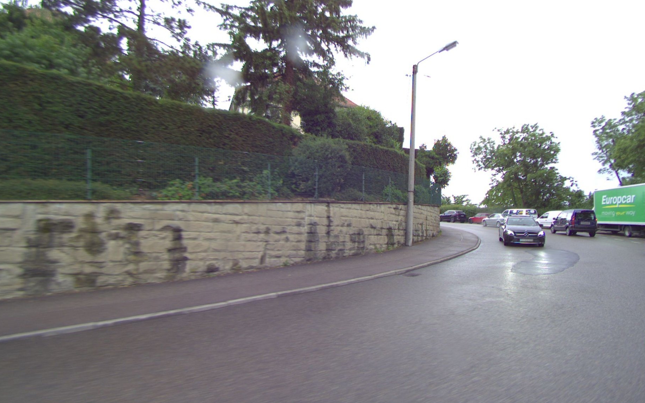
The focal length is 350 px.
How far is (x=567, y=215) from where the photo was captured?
23967 mm

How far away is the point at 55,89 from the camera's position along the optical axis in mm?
7308

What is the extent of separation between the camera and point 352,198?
12.9 metres

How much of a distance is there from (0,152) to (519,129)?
159ft

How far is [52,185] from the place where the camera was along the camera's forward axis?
7034 millimetres

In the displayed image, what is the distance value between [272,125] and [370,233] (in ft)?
17.9

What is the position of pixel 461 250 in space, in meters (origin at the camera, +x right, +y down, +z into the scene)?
(5.73, 1.93, 14.28)

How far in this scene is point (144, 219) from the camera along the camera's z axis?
7.69 meters

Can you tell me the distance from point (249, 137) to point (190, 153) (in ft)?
5.85

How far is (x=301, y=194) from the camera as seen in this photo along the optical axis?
11.4 meters

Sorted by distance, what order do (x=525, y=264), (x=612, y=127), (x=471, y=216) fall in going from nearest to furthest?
1. (x=525, y=264)
2. (x=612, y=127)
3. (x=471, y=216)

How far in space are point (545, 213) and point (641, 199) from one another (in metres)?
13.1

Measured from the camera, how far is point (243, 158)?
9.97 meters

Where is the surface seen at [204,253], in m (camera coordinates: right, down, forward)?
(-2.88, 1.22, 8.47)

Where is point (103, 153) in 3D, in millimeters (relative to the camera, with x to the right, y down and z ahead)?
(-4906, -1039, 7859)

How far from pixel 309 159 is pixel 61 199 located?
652cm

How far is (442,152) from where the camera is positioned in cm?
2232

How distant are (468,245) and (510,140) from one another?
33923 mm

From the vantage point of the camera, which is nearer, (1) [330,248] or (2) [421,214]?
(1) [330,248]

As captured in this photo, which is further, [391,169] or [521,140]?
[521,140]

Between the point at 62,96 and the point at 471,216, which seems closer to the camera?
the point at 62,96

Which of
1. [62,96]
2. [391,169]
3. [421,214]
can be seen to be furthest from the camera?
[421,214]

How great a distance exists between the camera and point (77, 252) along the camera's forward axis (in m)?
6.95
